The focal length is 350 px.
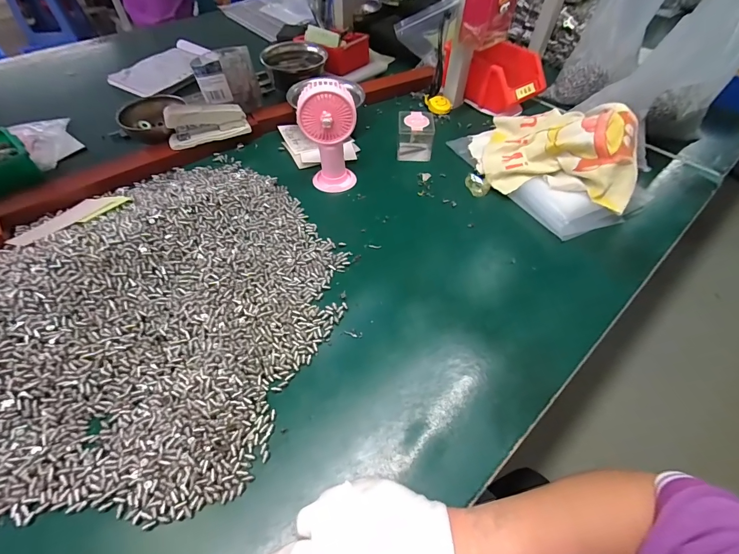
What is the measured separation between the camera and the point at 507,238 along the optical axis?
476 mm

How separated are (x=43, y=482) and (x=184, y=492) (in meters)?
0.118

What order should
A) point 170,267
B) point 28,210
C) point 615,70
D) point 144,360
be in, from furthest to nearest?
point 615,70 > point 28,210 > point 170,267 > point 144,360

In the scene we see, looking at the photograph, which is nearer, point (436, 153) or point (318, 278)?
point (318, 278)

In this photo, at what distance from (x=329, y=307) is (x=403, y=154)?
32.1 centimetres

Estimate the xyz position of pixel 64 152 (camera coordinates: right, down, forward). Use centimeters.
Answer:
(-50.6, -20.6, 58.2)

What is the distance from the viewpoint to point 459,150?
1.914 ft

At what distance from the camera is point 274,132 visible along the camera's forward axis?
0.627 m

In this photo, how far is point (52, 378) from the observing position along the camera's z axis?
32.9 cm

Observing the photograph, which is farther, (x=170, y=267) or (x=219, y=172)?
(x=219, y=172)

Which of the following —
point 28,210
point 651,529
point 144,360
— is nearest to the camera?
point 651,529

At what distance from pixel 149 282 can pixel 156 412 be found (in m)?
0.155

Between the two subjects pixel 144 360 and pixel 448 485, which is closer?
pixel 448 485

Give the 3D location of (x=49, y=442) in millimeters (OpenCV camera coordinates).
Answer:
(-280, 145, 307)

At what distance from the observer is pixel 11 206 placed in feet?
1.547

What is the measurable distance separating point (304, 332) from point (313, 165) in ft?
1.005

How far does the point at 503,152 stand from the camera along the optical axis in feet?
1.795

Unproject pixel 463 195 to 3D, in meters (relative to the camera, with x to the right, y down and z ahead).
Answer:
(0.140, -0.123, 0.526)

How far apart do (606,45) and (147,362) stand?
854mm

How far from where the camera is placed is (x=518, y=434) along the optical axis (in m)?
0.328

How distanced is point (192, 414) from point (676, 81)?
791 millimetres

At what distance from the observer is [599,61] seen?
0.634m

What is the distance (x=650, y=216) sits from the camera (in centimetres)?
52.7
